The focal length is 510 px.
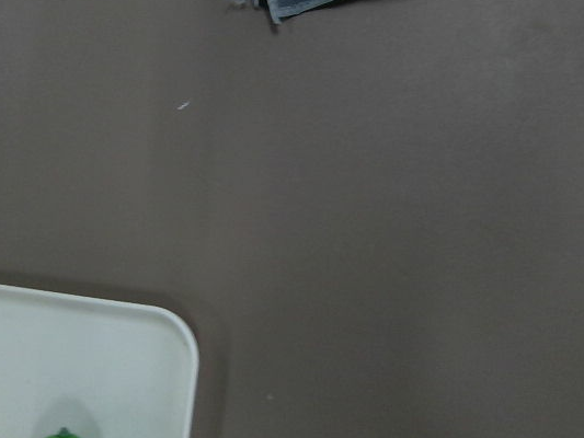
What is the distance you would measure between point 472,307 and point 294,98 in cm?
16.9

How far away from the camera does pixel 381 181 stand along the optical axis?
315 millimetres

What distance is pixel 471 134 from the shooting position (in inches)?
12.12

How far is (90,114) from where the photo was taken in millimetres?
356

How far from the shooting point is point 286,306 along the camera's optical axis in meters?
0.32

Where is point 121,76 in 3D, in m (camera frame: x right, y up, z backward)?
(-0.122, 0.102, -0.354)

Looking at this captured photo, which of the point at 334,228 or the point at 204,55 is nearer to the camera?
the point at 334,228

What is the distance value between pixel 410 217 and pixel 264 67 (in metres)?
0.14

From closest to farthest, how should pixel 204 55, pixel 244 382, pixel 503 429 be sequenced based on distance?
pixel 503 429, pixel 244 382, pixel 204 55

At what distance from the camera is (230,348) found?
0.32 metres

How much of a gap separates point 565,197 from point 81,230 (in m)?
0.31

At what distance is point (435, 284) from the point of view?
305mm

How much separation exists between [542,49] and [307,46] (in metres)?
0.14

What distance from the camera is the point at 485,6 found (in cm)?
31.2

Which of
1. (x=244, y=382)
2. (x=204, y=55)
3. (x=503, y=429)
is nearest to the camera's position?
(x=503, y=429)

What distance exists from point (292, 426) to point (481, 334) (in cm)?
12.5

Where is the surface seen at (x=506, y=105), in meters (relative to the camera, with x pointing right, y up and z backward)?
(0.128, 0.068, -0.305)

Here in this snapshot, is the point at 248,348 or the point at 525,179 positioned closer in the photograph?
the point at 525,179

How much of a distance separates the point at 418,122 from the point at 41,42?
281 mm

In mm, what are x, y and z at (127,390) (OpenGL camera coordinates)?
(-107, -112, -331)

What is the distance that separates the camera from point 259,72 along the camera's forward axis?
1.100 feet

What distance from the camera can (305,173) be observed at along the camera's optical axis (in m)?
0.32

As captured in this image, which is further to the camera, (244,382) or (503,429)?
(244,382)
